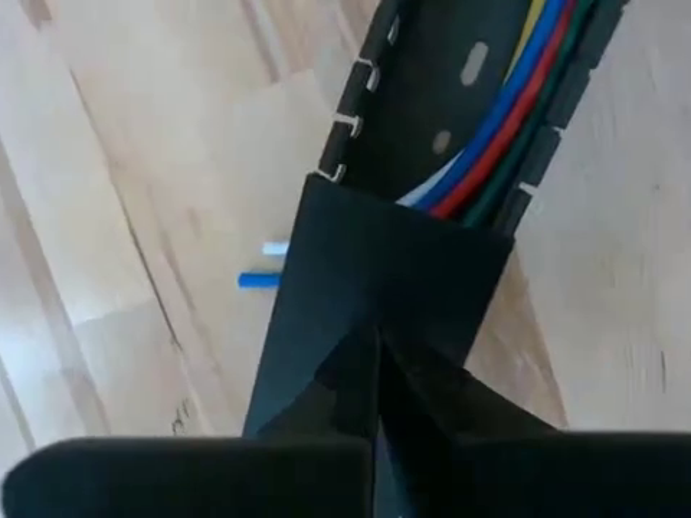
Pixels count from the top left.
- Depth estimate for the spot at (17, 212), please. (Unit: cm) Return JSON.
- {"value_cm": 19.6}
- Which of the spot at (422, 495) or the spot at (267, 85) is the shorter distance from the camera? Return JSON.
- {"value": "spot at (422, 495)"}
- Please tell me the depth of the spot at (111, 97) as seen from the camera. (Unit: cm) Return JSON.
- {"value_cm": 17.9}
- distance from the spot at (128, 98) to the spot at (17, 212), in cm? Return JSON.
- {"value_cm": 7.3}
- Depth reading at the spot at (141, 194), in cm? Return JSON.
- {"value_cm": 18.2}
